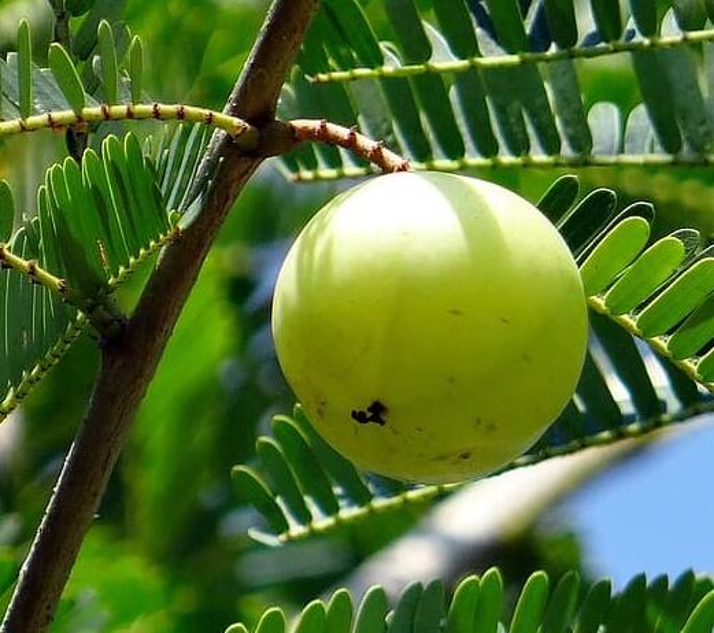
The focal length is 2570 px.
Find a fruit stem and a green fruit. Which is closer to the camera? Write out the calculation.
Fruit stem: pixel (348, 143), depth ≈ 27.7 cm
Green fruit: pixel (429, 324), depth ≈ 25.2 cm
Compare the depths: 25.2 < 27.7
Closer to the camera: green fruit
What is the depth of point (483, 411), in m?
0.258
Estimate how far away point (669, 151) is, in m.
0.339
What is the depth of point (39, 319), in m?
0.293
